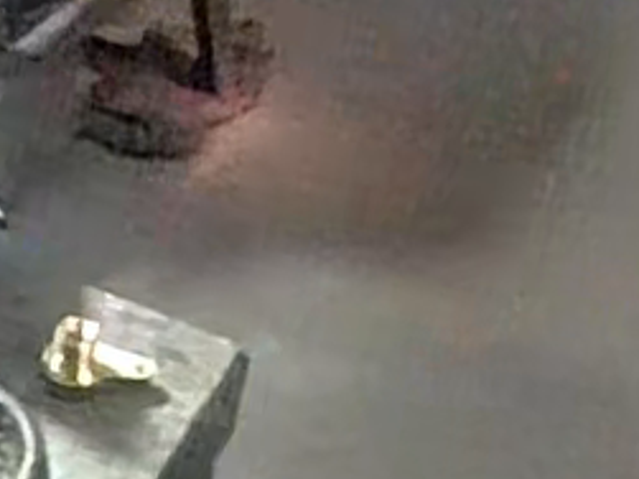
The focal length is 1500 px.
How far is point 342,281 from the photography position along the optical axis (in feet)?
4.954

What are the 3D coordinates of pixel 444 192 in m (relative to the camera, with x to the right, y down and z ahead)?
(0.145, -0.055, 1.787)

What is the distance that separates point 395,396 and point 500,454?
0.376 ft

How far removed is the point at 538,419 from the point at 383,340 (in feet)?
0.560

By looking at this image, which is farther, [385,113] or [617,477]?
[385,113]

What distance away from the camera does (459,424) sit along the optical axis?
1.478 metres

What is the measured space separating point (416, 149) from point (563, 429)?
0.470 meters

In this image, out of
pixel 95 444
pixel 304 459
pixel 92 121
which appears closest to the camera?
pixel 95 444

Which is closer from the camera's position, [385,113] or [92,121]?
[92,121]

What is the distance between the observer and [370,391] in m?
1.477

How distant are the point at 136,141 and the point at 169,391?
1200 mm

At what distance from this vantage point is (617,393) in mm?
1458

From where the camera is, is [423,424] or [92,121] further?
[92,121]

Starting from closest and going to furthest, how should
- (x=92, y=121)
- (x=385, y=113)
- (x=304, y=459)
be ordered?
1. (x=304, y=459)
2. (x=92, y=121)
3. (x=385, y=113)

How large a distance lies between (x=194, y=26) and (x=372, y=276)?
16.81 inches

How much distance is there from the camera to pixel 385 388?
1482 mm

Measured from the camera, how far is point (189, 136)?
181.8 cm

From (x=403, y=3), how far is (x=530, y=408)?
0.554 metres

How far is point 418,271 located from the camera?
1.576 metres

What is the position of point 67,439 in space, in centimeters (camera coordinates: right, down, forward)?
(-9.5, 7.6, 56.1)

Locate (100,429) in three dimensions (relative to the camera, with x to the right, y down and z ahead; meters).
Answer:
(-0.084, 0.073, 0.570)

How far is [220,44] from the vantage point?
1823 mm

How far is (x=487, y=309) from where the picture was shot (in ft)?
5.059
